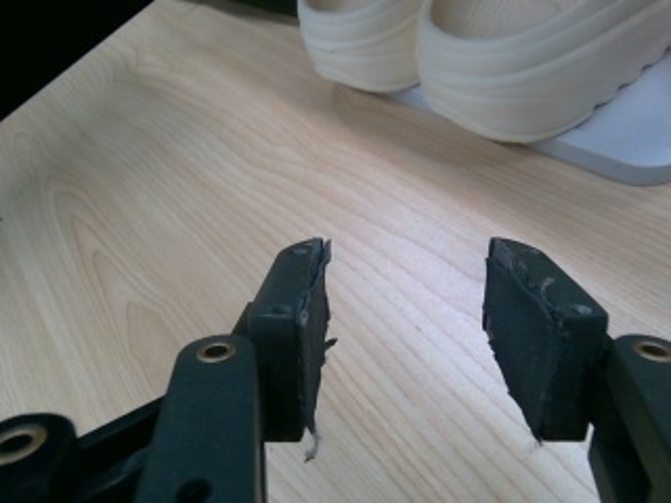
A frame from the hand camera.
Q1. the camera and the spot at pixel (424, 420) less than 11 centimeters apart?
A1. No

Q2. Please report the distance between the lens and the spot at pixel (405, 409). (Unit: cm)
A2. I'd estimate 17.9 centimeters.

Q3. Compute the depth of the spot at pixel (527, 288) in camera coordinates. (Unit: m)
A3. The depth is 0.079 meters.

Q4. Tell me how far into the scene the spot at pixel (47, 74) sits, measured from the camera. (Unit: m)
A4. The spot at pixel (47, 74) sits about 0.484 meters away.

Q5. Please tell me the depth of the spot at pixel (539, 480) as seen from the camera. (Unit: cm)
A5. That's 14.9 centimeters.

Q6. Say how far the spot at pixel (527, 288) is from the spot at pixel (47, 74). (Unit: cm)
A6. Estimated: 55.3 centimeters.

